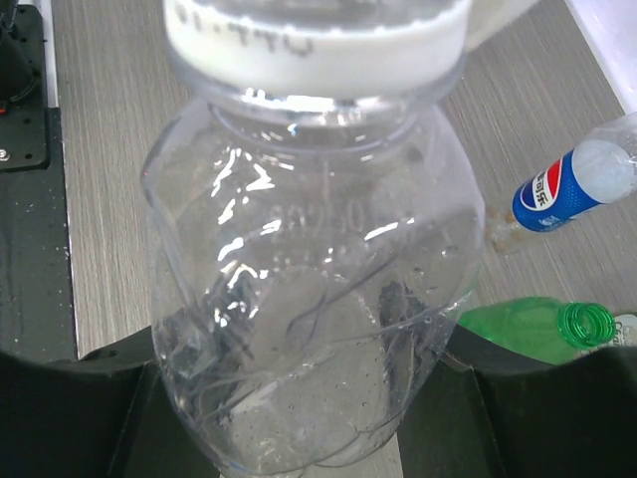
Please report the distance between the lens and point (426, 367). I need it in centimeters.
8.3 centimeters
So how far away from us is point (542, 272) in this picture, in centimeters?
43.2 centimeters
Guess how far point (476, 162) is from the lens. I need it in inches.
18.2 inches
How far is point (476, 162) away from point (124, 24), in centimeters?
44.1 centimeters
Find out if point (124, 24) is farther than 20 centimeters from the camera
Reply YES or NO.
YES
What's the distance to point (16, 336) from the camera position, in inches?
12.9 inches
